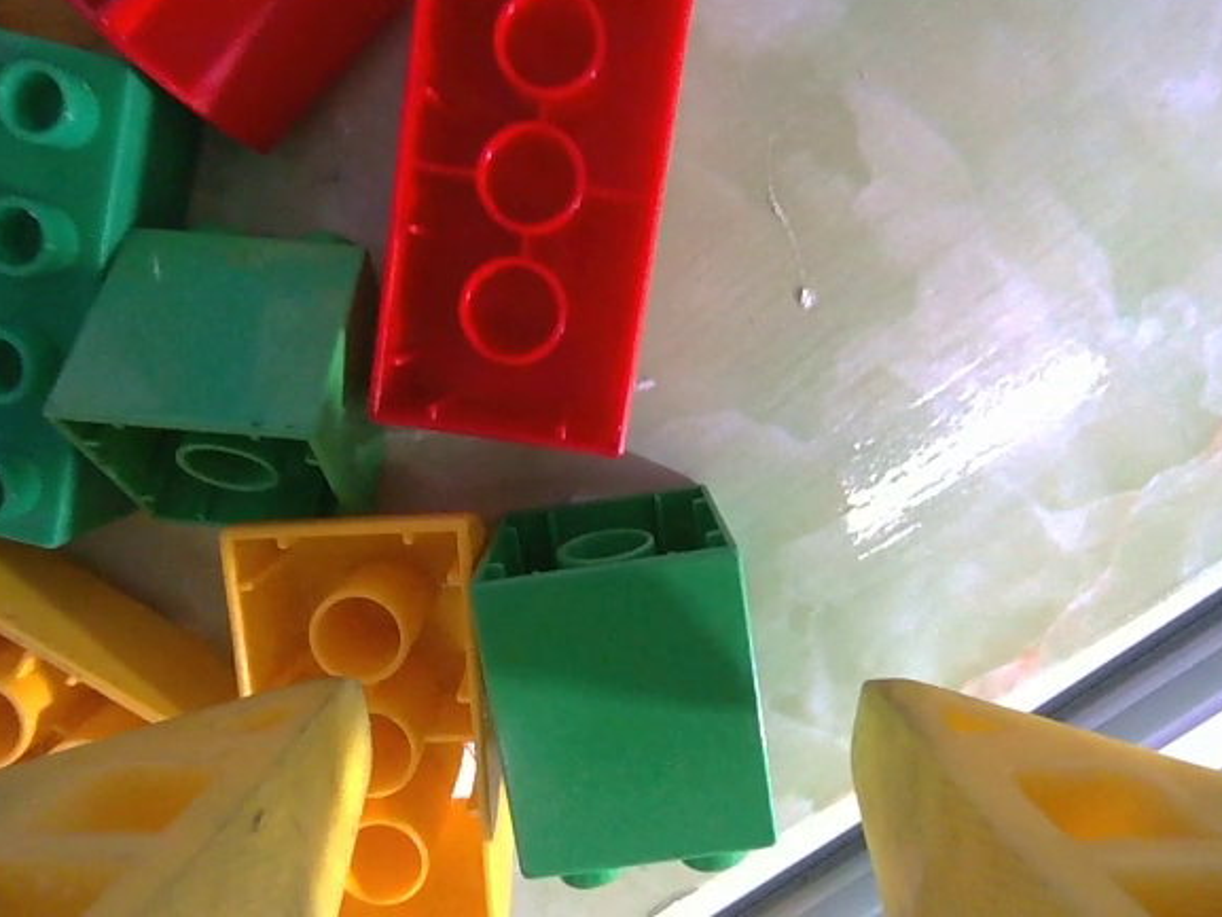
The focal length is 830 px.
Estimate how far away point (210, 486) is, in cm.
11.7
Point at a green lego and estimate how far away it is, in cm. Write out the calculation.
Location: (56, 153)
Edge pixels: (59, 45), (59, 545)
Size in the image = 545 - 45 = 500 px
True size ~ 6.3 cm
Distance from the camera = focal length * true size / size in the image = 830 * 6.3 / 500 = 10.5 cm
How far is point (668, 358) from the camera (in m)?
0.123
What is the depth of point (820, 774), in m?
0.132
